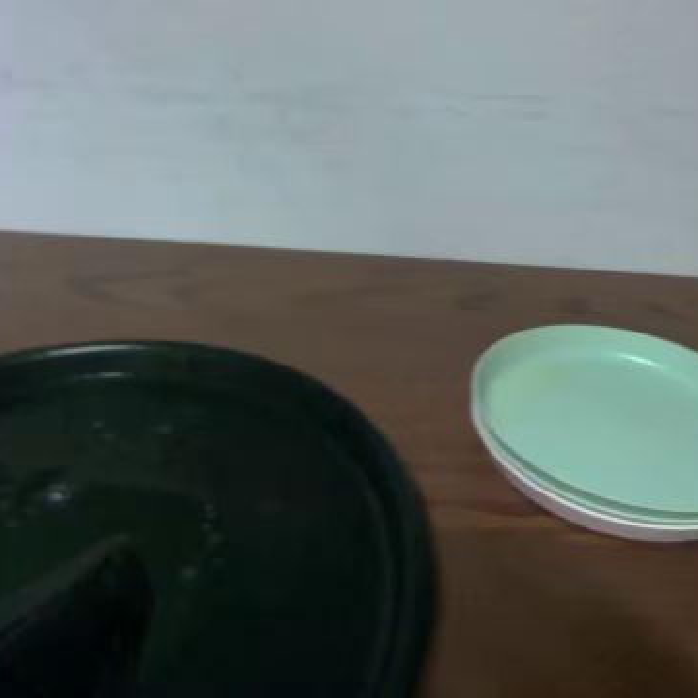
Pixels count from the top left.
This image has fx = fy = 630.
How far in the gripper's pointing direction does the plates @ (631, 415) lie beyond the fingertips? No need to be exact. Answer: About 11 inches.
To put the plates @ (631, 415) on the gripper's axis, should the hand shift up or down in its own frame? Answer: Down.
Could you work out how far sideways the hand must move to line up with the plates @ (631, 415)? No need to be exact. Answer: 5 inches to the right.
